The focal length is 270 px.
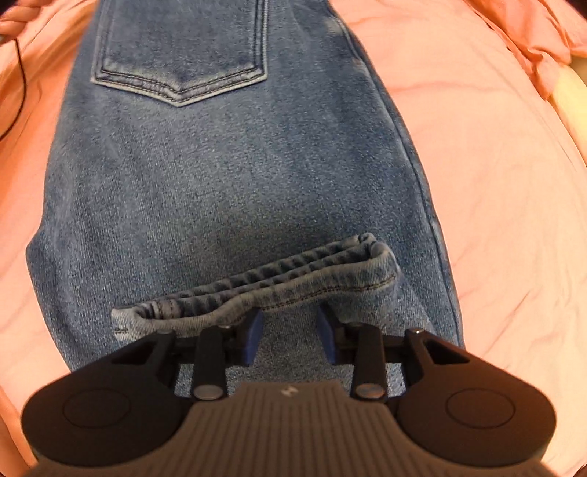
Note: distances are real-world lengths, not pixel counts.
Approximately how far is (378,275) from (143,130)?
176 mm

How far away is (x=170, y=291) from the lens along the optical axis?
14.6 cm

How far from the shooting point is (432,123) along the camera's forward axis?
18.2cm

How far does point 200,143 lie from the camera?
0.519ft

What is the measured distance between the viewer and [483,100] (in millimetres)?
202

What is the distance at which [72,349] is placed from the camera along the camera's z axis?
12.8 centimetres

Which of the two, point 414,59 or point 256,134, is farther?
point 414,59

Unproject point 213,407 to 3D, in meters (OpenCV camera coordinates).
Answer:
(-0.018, 0.035, 0.049)

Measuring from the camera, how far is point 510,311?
0.16m

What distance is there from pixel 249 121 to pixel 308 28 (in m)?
0.11

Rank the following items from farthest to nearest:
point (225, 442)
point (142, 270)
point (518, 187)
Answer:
point (518, 187), point (142, 270), point (225, 442)

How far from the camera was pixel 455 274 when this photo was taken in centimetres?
15.9

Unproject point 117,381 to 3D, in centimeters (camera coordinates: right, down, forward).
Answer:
(-4.5, 3.4, 5.1)

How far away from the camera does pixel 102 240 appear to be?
0.14 m

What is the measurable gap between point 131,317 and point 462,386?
14.0 centimetres

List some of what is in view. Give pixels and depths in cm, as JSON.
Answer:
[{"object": "orange bedspread", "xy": [495, 205], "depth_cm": 17.8}, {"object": "folded-over hem", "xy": [263, 294], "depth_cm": 12.6}, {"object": "jeans", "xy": [234, 190], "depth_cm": 15.6}, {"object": "smooth orange sheet", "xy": [495, 184], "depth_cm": 18.3}]

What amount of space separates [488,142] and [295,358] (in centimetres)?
24.3
